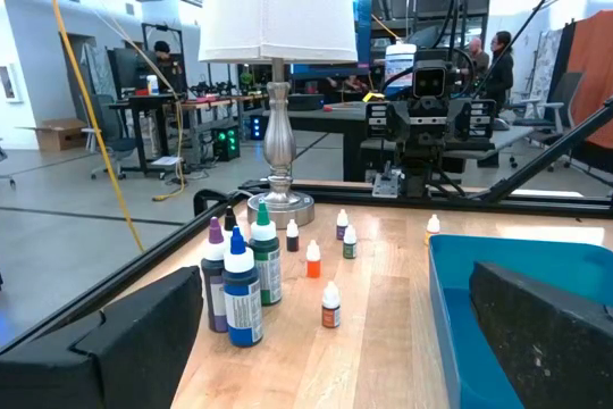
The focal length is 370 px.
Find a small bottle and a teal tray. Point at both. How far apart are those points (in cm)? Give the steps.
Small bottle: pixel (330, 301), depth ~ 38.2 cm
Teal tray: pixel (580, 267), depth ~ 39.0 cm
Offset in the image plane ~ 27.1 cm
Depth offset = 39.0 - 38.2 = 0.8 cm
Total distance = sqrt(offset in the image plane**2 + depth offset**2) = sqrt(27.1**2 + 0.8**2) = 27.1 cm
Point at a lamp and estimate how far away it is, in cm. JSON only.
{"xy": [257, 32], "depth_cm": 47.0}
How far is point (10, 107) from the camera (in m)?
4.911
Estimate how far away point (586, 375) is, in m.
0.067
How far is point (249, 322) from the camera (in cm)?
34.8
